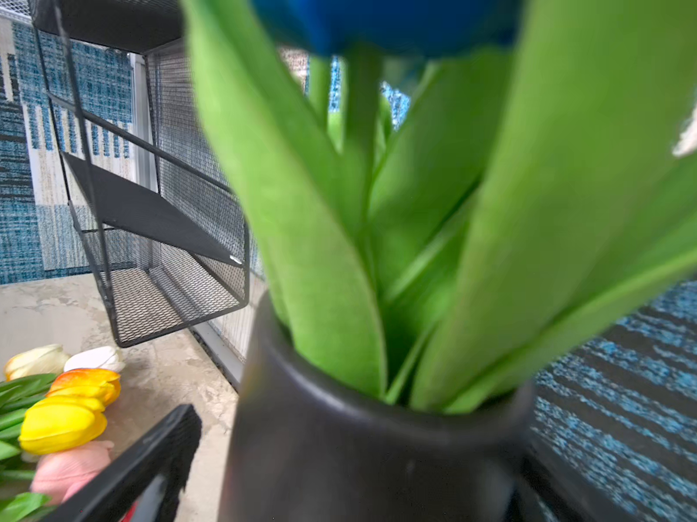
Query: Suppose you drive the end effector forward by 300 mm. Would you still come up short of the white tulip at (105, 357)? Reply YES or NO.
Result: NO.
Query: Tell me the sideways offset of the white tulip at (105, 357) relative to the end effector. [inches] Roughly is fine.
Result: 9 in to the left.
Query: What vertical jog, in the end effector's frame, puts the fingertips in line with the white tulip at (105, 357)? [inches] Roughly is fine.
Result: 5 in down.
